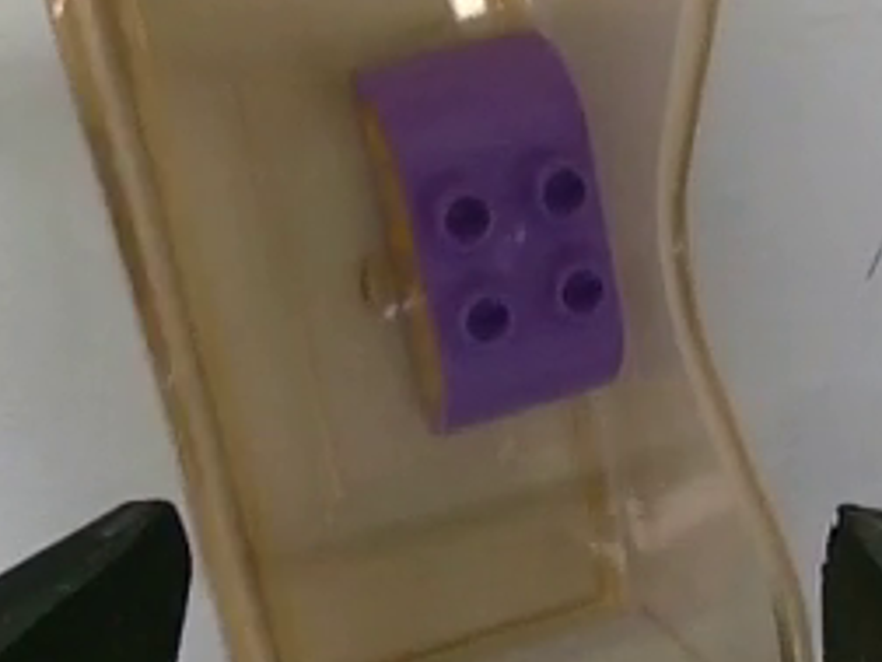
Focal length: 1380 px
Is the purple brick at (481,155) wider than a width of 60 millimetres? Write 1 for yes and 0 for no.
0
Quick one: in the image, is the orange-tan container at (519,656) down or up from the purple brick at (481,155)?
Down
